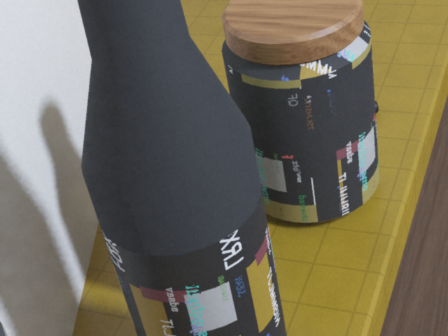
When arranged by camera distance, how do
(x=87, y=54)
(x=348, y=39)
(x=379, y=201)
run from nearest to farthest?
1. (x=348, y=39)
2. (x=379, y=201)
3. (x=87, y=54)

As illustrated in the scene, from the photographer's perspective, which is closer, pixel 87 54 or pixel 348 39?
pixel 348 39

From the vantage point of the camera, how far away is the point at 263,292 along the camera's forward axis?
30.7cm

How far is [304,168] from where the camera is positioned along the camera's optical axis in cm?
41.7

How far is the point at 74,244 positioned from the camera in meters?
0.43

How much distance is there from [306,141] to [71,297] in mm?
142

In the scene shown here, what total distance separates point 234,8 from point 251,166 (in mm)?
150

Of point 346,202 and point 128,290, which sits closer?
point 128,290

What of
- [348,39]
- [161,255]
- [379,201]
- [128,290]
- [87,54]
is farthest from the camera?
[87,54]

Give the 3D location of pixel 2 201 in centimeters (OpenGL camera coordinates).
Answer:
(-9.2, -1.4, -34.3)

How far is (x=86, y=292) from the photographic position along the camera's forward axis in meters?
0.43

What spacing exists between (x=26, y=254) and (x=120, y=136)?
128mm

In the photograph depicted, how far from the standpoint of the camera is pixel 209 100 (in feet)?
0.86

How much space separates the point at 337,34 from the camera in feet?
1.25

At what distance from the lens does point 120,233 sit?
27.8 centimetres

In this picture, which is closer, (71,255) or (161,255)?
(161,255)

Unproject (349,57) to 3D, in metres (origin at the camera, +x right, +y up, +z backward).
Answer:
(0.059, 0.052, -0.390)

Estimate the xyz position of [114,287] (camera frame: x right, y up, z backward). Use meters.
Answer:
(-0.057, -0.063, -0.434)

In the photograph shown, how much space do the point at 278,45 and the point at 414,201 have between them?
152 millimetres

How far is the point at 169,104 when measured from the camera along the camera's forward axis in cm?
25.3

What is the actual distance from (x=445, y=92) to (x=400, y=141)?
0.09 metres

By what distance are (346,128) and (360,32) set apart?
4.7 centimetres

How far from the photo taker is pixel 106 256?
0.45 metres
